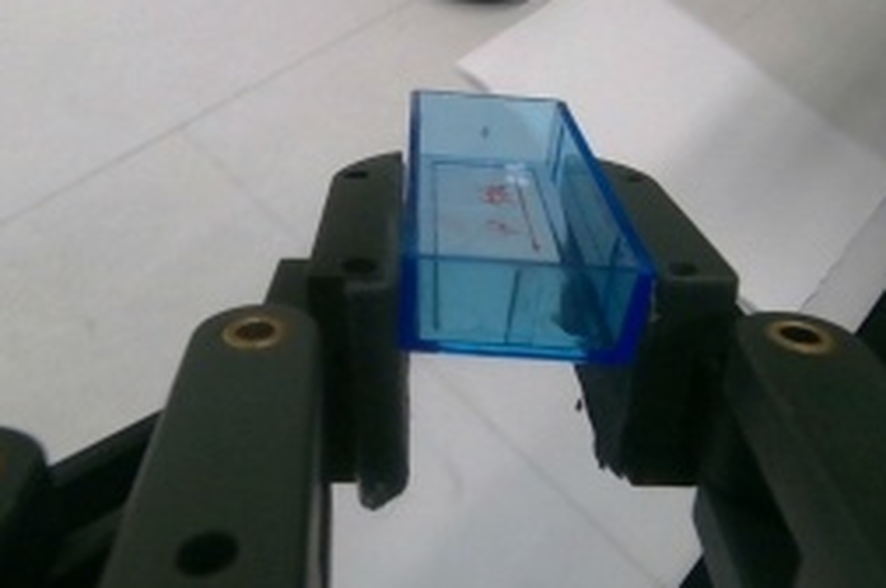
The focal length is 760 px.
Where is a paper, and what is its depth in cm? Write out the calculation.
Position in the image: (775, 183)
Endpoints: (530, 18), (841, 251)
Apparent span = √((841 − 530)² + (251 − 18)²) = 389 px
Actual span ≈ 14.6 cm
Distance = focal length × actual span ÷ apparent span = 760 × 14.6 ÷ 389 = 28.5 cm
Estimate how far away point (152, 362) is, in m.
0.20
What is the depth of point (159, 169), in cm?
23.3
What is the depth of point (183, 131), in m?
0.24
